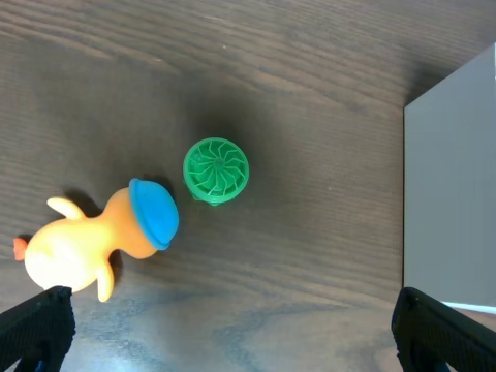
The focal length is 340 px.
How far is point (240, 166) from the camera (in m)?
0.265
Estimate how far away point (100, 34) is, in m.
0.301
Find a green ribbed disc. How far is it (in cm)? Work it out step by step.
Location: (217, 171)
Opposite edges: (200, 140), (230, 199)
Span in the image = √((230 - 200)² + (199 - 140)²) = 66 px
Real span ≈ 5.2 cm
Depth = focal length · real span / span in the image = 340 · 5.2 / 66 = 26.8 cm
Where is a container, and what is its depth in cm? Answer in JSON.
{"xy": [454, 186], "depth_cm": 25.0}
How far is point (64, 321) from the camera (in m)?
0.093
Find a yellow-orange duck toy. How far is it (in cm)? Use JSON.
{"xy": [97, 248], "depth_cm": 22.2}
